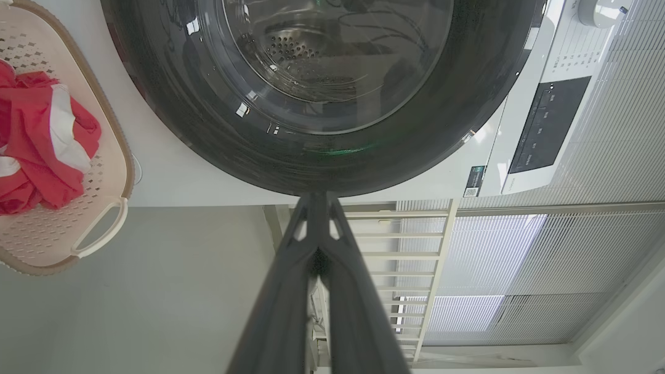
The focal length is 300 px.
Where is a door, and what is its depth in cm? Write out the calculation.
Position in the image: (478, 59)
Edge pixels: (127, 66), (519, 66)
Apparent size = 519 - 127 = 392 px
Physical size ~ 47.2 cm
Depth = focal length * physical size / apparent size = 300 * 47.2 / 392 = 36.1 cm
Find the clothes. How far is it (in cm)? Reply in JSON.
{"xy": [3, 132], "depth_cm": 32.6}
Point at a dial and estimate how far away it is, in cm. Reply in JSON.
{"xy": [600, 0], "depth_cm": 32.8}
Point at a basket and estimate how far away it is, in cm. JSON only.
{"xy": [108, 132], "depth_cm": 45.7}
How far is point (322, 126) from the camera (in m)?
0.447
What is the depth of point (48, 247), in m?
0.377
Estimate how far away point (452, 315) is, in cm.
265.8
